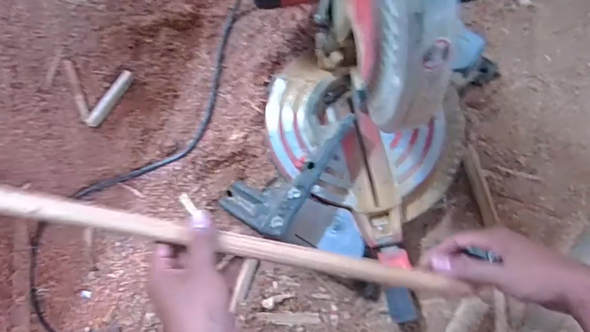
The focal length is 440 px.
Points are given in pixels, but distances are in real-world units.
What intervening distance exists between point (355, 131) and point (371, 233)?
15.4 centimetres

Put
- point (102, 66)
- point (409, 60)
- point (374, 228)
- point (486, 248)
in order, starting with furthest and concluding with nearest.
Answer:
point (102, 66), point (374, 228), point (486, 248), point (409, 60)

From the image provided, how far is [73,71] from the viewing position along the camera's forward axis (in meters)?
0.732

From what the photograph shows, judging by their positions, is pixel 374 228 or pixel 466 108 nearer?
pixel 374 228

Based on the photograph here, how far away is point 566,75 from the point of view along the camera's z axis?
0.795 metres

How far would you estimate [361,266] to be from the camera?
18.41 inches

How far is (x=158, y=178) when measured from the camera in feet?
2.345

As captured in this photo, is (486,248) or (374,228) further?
(374,228)

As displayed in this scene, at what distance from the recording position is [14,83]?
0.719 m

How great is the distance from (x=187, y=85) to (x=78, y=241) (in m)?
0.314

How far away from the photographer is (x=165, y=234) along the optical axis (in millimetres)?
429

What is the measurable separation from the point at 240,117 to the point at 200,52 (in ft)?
0.459

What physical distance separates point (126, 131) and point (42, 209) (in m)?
0.338

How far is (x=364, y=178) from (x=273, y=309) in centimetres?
25.0

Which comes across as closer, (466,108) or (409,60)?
(409,60)

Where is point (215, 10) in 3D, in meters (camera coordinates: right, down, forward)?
(-0.140, -0.272, 0.773)

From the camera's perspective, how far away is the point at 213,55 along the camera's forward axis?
2.503ft

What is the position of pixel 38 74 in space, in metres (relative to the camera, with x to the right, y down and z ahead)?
(-0.441, -0.157, 0.728)

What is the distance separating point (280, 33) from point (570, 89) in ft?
1.614

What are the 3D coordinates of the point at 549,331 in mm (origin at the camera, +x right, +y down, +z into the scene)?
(412, 270, 751)

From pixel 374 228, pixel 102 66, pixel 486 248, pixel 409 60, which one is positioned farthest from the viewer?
pixel 102 66

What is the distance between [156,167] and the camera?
71.5cm

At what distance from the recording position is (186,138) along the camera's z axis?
0.720m
